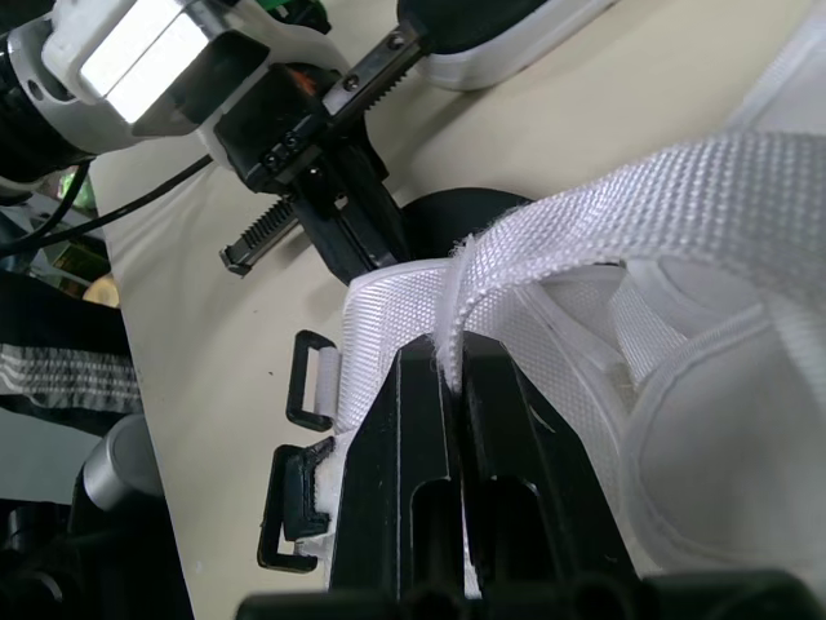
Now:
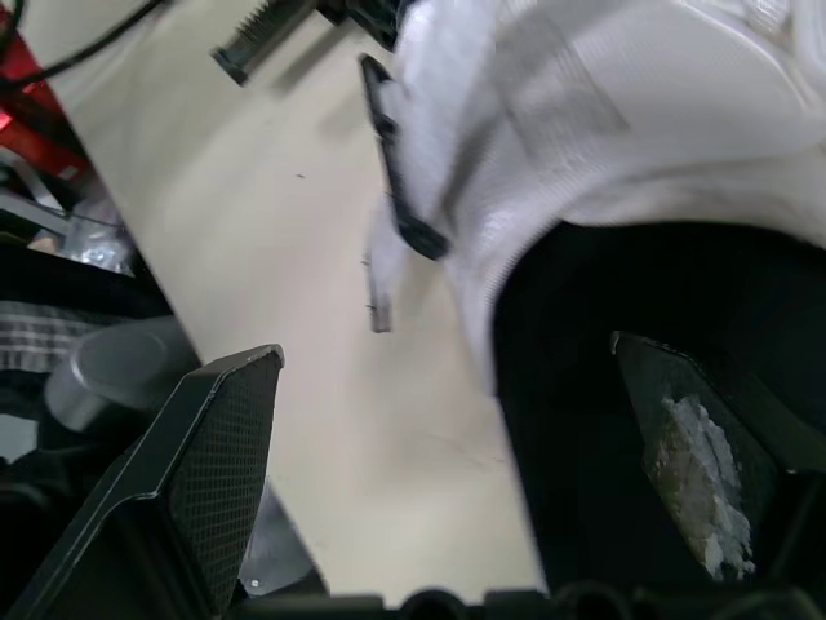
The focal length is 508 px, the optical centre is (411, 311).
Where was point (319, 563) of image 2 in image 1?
out of view
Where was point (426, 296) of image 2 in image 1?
hidden
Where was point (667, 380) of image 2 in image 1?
on the gripper
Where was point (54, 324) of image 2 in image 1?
[113, 371]
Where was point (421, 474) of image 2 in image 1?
out of view
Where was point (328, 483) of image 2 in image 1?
out of view
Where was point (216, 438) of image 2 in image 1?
on the gripper
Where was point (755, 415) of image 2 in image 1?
on the gripper
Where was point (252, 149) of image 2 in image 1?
[255, 318]
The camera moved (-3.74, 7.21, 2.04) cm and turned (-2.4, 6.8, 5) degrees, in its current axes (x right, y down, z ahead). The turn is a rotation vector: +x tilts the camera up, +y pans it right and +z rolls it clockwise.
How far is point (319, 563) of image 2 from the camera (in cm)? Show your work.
In image 1: out of view, so can't triangulate
Depth by eye ≈ 16.3 cm
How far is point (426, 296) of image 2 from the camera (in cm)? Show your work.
In image 1: hidden, so can't triangulate
Depth by eye ≈ 17.0 cm
